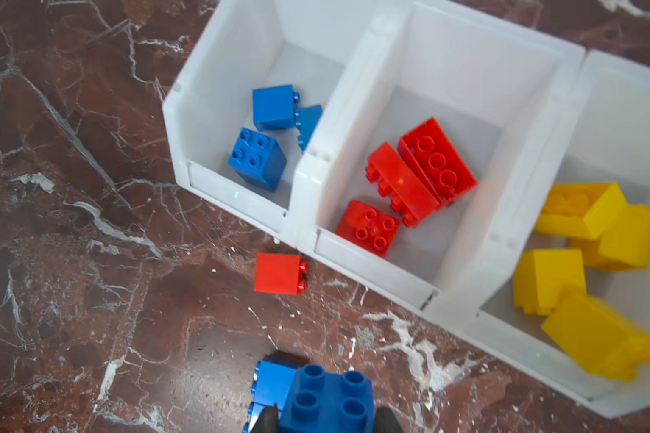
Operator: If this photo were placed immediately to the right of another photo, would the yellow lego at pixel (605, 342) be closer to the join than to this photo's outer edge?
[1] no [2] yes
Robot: [1] no
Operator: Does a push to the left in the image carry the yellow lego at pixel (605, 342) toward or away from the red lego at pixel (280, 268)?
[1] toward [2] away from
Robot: [1] toward
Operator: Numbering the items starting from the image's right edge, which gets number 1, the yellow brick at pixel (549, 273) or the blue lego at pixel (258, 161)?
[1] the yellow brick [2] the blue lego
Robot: [1] the yellow brick
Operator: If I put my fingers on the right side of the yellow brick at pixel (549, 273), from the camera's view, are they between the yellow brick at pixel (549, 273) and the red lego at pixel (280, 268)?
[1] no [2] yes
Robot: [1] no
